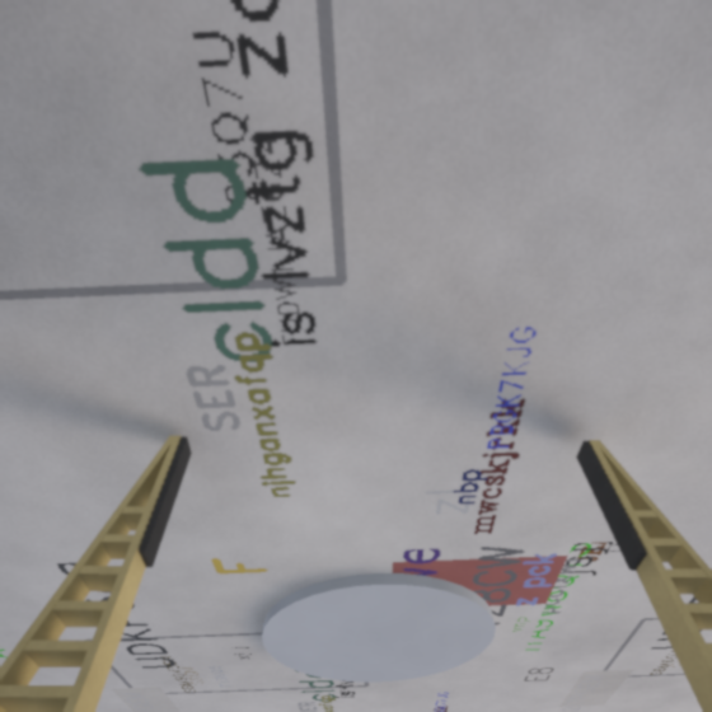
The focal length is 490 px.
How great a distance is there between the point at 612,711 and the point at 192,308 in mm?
326

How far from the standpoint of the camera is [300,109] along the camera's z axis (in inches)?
3.05

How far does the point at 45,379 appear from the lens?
0.112m

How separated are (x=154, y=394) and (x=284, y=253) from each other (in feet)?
0.163

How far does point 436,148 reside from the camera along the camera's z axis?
0.081 meters

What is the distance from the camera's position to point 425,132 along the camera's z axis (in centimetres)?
8.0

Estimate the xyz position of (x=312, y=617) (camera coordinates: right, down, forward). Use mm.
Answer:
(-16, 98, 182)

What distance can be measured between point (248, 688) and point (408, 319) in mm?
228

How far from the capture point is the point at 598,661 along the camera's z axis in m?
0.227

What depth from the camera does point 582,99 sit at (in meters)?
0.077

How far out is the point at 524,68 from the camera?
0.244ft

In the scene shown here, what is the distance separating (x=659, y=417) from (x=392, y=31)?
0.109 metres

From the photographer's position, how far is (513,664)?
8.92 inches

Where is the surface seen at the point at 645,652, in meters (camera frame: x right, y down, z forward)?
(0.132, 0.135, 0.221)

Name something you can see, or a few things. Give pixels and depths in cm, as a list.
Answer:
- coaster (378, 627): 18.9 cm
